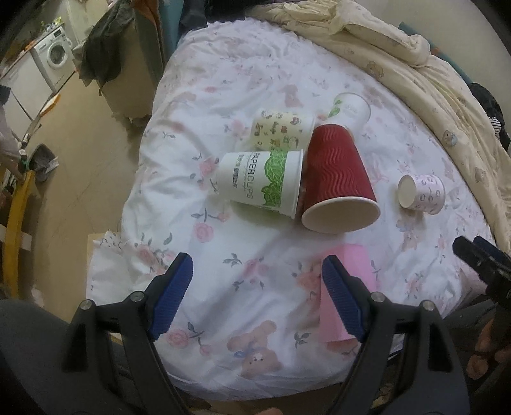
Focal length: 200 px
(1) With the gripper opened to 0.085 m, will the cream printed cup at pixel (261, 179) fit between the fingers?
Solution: Yes.
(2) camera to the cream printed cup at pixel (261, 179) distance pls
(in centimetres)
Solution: It's 18.0 cm away.
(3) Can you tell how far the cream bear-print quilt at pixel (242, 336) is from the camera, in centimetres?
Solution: Maybe 16.1 cm.
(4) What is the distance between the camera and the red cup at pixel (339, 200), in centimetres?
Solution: Its depth is about 16.1 cm.
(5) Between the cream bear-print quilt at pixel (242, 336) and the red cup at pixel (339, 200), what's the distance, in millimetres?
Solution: It comes to 157 mm.
